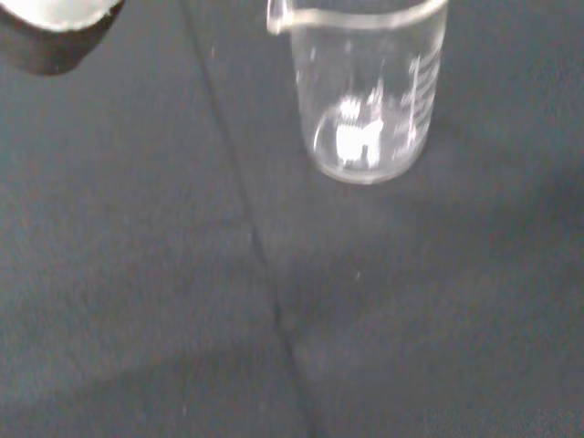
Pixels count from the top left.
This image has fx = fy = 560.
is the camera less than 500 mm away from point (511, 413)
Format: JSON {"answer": true}
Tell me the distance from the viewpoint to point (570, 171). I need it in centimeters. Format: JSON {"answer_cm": 27.5}
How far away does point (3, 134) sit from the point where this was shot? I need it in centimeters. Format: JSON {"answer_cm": 31.9}
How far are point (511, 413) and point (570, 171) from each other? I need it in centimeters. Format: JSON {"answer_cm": 12.6}
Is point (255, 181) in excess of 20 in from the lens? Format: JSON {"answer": false}
